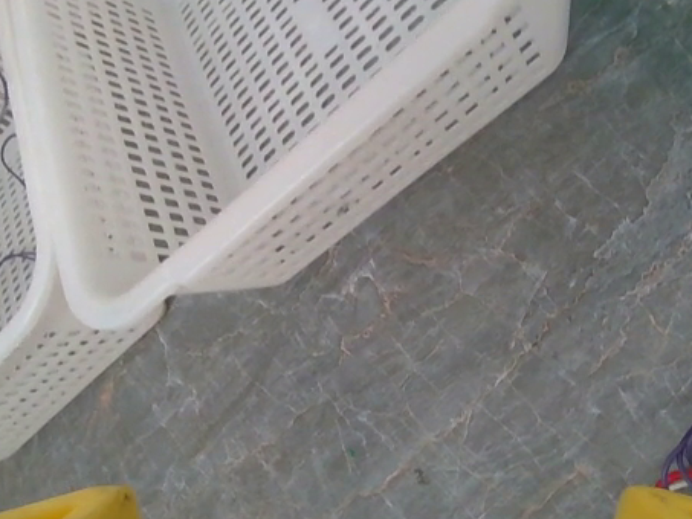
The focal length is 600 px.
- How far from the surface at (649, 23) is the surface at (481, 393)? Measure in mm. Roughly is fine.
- 175 millimetres
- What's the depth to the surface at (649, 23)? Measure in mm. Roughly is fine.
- 254 millimetres
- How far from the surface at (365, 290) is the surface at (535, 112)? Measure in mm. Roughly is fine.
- 117 millimetres
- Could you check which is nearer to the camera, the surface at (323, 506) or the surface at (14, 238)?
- the surface at (323, 506)
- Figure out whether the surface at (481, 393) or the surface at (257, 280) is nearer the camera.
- the surface at (481, 393)
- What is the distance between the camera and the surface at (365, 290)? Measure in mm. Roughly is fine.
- 302 millimetres
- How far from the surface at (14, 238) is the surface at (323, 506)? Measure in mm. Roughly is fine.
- 373 millimetres
